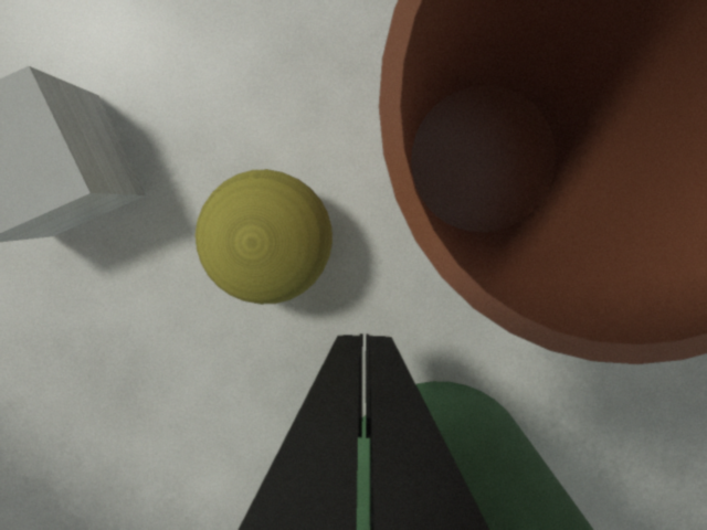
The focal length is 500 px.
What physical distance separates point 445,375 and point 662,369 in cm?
7.5

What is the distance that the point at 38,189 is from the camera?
0.436 ft

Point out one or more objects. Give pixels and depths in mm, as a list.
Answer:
- cup (558, 166): 160 mm
- ball (263, 236): 130 mm

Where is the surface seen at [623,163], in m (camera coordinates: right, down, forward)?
(0.068, -0.026, 0.128)

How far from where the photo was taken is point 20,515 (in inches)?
7.18

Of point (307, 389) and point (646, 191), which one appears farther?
point (307, 389)

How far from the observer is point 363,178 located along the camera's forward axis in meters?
0.167

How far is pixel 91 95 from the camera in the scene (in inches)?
6.24

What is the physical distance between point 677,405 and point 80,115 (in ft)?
0.705

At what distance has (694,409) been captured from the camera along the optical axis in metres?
0.175

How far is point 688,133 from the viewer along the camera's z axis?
0.350 ft

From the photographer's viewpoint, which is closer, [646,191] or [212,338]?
[646,191]

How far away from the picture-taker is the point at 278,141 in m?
0.166

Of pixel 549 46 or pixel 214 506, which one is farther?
pixel 214 506

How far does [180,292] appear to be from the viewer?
0.172m

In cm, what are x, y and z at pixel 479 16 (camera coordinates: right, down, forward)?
(2.7, -5.3, 10.7)

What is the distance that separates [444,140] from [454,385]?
0.082 meters

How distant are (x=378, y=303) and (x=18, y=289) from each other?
123 mm
